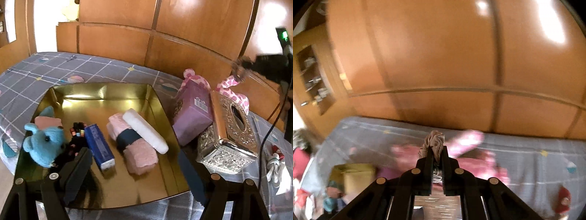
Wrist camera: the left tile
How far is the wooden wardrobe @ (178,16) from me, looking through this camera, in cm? It's roughly 38.2cm from the lens.
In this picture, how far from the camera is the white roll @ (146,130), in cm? The depth is 21.6cm.
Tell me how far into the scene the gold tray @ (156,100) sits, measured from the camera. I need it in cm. Close to 30.3cm.
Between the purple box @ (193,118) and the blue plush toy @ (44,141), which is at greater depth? The purple box is further.
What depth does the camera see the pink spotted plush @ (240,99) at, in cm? That's 28.4cm.
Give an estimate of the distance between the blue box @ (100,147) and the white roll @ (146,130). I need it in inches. Straight line: 3.1in.
